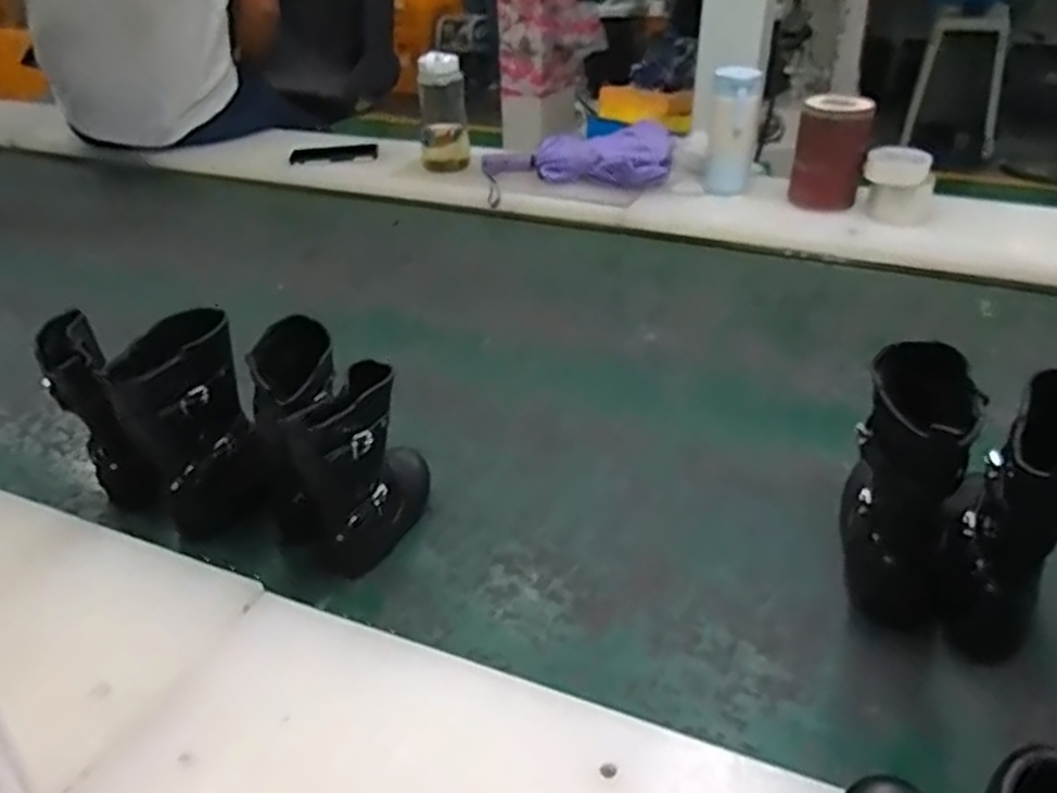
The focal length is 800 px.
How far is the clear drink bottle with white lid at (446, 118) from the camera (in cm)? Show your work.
Edge pixels: (440, 51), (446, 172)
True size ≈ 20.9 cm
Size in pixels = √((446 − 440)² + (172 − 51)²) = 121 px
Distance = focal length × true size ÷ size in pixels = 800 × 20.9 ÷ 121 = 138.2 cm
